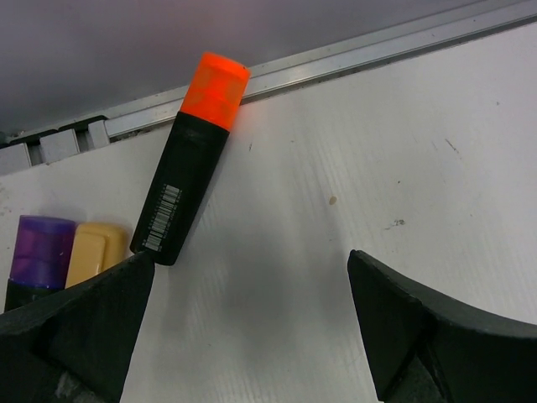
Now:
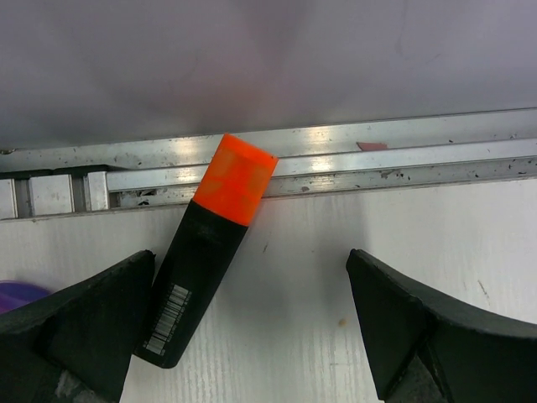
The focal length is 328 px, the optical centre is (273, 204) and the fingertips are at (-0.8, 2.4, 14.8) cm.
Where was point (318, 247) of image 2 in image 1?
[297, 137]
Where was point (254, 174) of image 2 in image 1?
[231, 84]
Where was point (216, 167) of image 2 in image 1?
[198, 81]
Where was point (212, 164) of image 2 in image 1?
[194, 80]
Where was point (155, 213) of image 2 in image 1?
[149, 136]
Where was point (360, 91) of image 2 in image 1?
out of view
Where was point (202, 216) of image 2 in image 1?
[188, 121]
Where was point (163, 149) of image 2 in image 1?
[151, 102]
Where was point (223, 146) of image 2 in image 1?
[202, 63]
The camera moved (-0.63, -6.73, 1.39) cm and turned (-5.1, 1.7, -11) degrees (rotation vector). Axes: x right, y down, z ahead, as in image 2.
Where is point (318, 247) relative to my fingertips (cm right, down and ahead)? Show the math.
Match in image 1: (297, 137)
Lens distortion: small
With the camera's turn undone = (297, 137) rotated by (5.1, -1.7, 11) degrees = (303, 111)
Disparity in y = 111 - 247 = -136 px
Pixels from centre = 111 - 204 = -93 px
Depth = (focal length · move down - pixels from centre · move ahead) / disparity = (328 · (-6.73) - (-93) · 1.39) / (-136) = (-2207.44 - (-129.27)) / (-136) = -2078.17 / (-136) = 15.3 cm
Right of the camera = (x - centre x) · depth / focal length = (318 - 273) · 15.3 / 328 = 2.1 cm
Down from the camera = (y - centre y) · depth / focal length = (247 - 204) · 15.3 / 328 = 2.0 cm
Offset = (right, down, depth) - fingertips = (2.1, 2.0, 15.3) - (-0.8, 2.4, 14.8) = (2.9, -0.4, 0.5) cm
If I closed now, would that point be between the fingertips? maybe
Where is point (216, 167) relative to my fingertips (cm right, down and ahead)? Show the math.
Match in image 1: (198, 81)
Lens distortion: small
With the camera's turn undone = (198, 81) rotated by (5.1, -1.7, 11) degrees = (213, 32)
Disparity in y = 32 - 167 = -135 px
Pixels from centre = 32 - 204 = -172 px
Depth = (focal length · move down - pixels from centre · move ahead) / disparity = (328 · (-6.73) - (-172) · 1.39) / (-135) = (-2207.44 - (-239.08)) / (-135) = -1968.36 / (-135) = 14.6 cm
Right of the camera = (x - centre x) · depth / focal length = (216 - 273) · 14.6 / 328 = -2.5 cm
Down from the camera = (y - centre y) · depth / focal length = (167 - 204) · 14.6 / 328 = -1.6 cm
Offset = (right, down, depth) - fingertips = (-2.5, -1.6, 14.6) - (-0.8, 2.4, 14.8) = (-1.7, -4.0, -0.2) cm
If I closed now, would that point be between the fingertips? no
